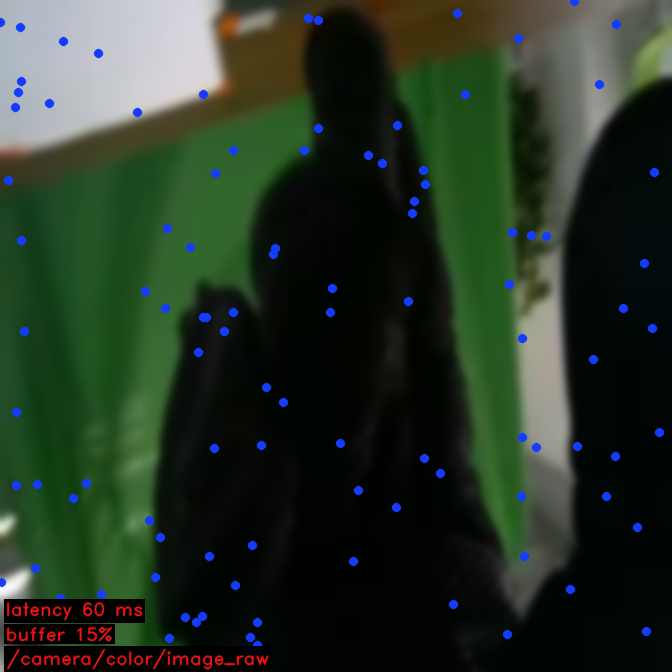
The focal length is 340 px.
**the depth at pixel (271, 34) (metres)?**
0.25 meters

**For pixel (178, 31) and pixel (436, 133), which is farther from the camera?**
pixel (436, 133)

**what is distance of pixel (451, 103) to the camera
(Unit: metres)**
1.31 meters

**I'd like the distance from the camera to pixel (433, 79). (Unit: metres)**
1.31 meters

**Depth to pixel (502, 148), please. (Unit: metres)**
1.31 meters

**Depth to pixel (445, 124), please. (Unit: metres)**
1.31 meters

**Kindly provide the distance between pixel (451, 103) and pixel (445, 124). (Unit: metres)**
0.05 meters

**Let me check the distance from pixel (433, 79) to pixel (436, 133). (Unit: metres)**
0.12 meters

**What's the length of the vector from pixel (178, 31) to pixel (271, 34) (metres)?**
0.06 meters

